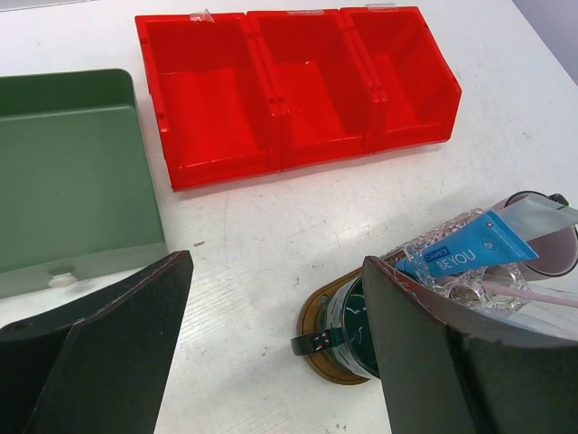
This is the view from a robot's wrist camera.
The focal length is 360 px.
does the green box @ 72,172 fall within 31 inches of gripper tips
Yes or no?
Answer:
Yes
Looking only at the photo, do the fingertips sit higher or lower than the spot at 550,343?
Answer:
Higher
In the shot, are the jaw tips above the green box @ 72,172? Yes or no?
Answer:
No
